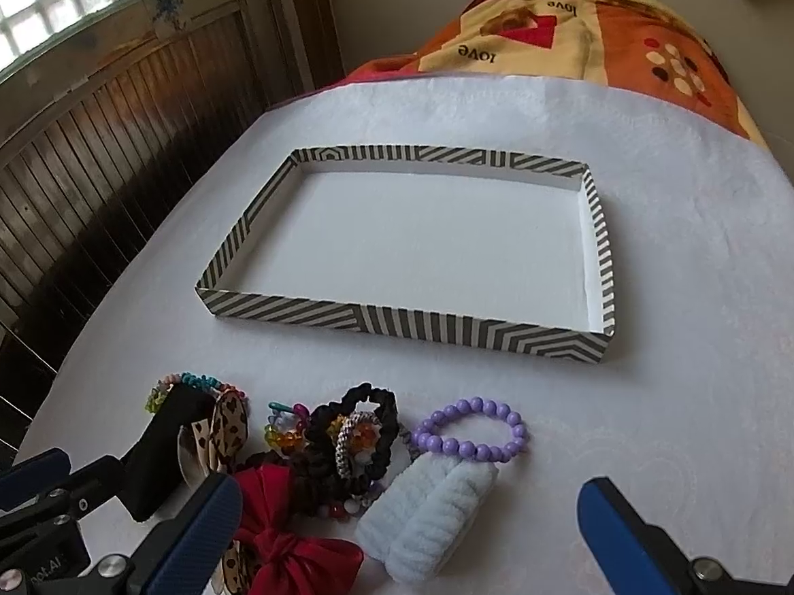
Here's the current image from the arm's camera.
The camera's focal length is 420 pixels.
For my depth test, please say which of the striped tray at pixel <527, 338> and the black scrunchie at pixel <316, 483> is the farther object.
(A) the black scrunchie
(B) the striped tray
(B) the striped tray
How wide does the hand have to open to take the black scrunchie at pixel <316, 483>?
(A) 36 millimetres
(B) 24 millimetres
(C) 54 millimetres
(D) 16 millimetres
(C) 54 millimetres
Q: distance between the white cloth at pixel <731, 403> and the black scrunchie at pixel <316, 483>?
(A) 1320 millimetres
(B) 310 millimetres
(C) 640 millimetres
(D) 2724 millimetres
(B) 310 millimetres
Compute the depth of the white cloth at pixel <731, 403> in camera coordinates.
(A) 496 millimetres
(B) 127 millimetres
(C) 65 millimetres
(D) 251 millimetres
(D) 251 millimetres
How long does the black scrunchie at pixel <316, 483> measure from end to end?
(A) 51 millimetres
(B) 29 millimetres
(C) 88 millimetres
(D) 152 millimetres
(C) 88 millimetres
